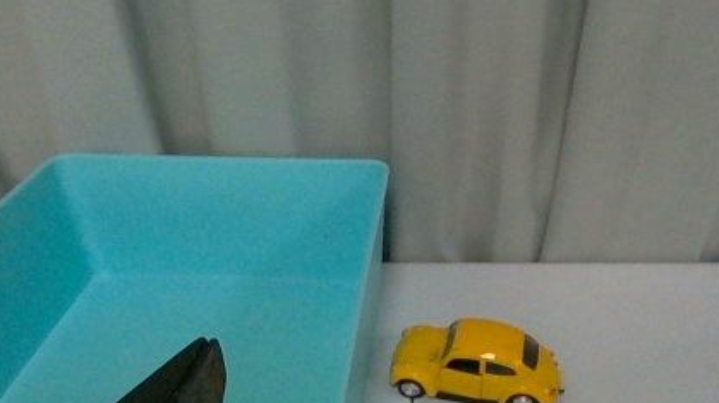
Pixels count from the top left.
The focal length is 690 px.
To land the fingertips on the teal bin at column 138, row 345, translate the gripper 20.5 centimetres left, 24.9 centimetres down and 27.6 centimetres forward.
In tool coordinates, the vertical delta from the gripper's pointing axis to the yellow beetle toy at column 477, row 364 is 22.4 centimetres down.
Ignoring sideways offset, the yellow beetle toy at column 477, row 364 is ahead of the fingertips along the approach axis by 23.2 centimetres.
